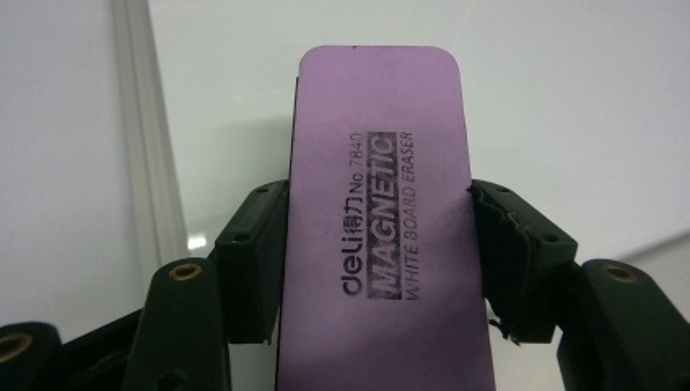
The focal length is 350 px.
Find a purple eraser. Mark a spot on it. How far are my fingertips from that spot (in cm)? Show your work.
Where the fingertips would meet: pixel (375, 219), depth ≈ 11.4 cm
Purple eraser: pixel (384, 331), depth ≈ 7.6 cm
Forward = object depth - fingertip depth = 7.6 - 11.4 = -3.8 cm
Right of the fingertips ≈ -0.1 cm
Down from the fingertips ≈ 2.2 cm
Total distance = √(forward² + right² + down²) = √((-3.8)² + (-0.1)² + 2.2²) = 4.4 cm
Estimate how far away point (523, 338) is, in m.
0.071
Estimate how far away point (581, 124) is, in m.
0.193
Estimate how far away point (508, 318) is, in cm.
7.2
